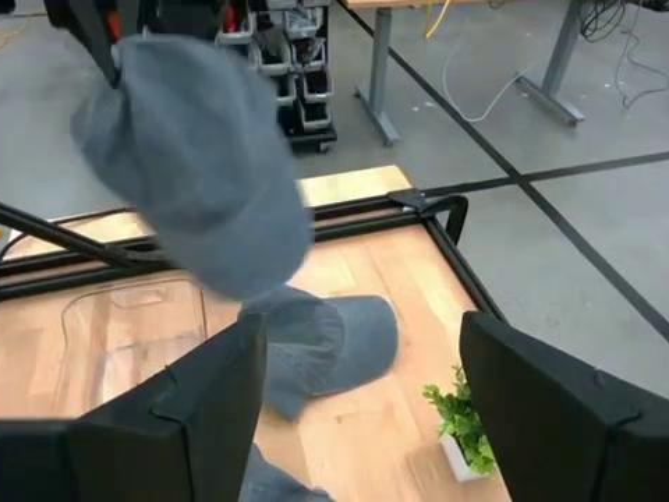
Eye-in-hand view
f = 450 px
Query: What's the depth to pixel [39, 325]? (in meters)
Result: 0.653 meters
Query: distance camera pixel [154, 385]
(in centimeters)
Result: 6.7 centimeters
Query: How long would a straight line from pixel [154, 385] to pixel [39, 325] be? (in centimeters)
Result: 72.4 centimeters
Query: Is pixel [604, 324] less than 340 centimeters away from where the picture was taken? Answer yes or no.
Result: yes
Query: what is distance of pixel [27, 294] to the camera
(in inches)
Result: 27.2 inches
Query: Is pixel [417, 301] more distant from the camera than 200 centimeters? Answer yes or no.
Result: no
